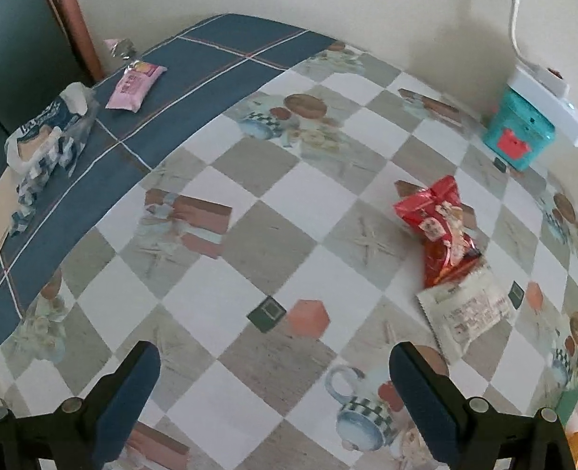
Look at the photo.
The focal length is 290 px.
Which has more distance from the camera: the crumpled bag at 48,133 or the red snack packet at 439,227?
the crumpled bag
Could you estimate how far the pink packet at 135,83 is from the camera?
30.3 cm
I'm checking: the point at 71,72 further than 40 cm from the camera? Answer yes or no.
yes
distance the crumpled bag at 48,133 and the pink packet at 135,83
13.6 cm
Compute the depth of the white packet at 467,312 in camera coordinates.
19.1 cm
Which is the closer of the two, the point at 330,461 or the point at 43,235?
the point at 330,461
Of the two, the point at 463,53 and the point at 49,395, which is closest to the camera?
the point at 49,395
